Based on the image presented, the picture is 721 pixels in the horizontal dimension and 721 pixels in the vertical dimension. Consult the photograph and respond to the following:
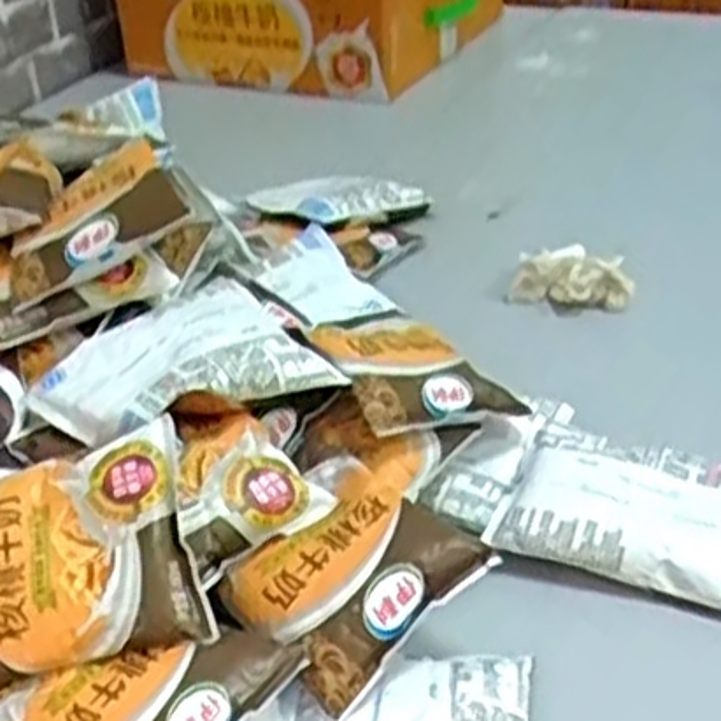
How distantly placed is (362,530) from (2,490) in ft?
0.501

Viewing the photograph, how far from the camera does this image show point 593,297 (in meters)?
0.711

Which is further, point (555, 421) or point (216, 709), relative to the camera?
point (555, 421)

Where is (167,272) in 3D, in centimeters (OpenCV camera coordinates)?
(-9.8, -4.5, 56.9)

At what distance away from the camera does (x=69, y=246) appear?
54.3 centimetres

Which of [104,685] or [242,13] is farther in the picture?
[242,13]

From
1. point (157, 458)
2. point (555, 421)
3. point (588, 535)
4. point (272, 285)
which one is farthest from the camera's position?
point (272, 285)

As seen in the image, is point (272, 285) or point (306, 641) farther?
point (272, 285)

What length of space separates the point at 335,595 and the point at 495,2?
864mm

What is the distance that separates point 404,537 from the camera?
0.462 meters

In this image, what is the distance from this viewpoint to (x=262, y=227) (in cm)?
77.2

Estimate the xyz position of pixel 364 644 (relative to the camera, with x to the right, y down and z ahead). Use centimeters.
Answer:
(0.1, 11.1, 43.7)

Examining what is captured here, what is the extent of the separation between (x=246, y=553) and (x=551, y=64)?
0.731 m

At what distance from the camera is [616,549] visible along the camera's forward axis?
0.506m

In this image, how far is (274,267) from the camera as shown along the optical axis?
659mm

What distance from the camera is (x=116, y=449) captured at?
1.526 ft

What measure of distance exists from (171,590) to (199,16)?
2.534 feet

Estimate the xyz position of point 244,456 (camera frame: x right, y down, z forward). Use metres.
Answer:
(-0.051, 0.042, 0.490)

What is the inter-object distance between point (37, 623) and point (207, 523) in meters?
0.082

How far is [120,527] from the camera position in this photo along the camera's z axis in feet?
1.456

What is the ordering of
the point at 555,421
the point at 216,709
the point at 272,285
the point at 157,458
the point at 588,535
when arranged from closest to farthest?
the point at 216,709
the point at 157,458
the point at 588,535
the point at 555,421
the point at 272,285

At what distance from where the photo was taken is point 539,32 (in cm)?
117.7

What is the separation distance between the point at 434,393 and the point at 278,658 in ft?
0.551
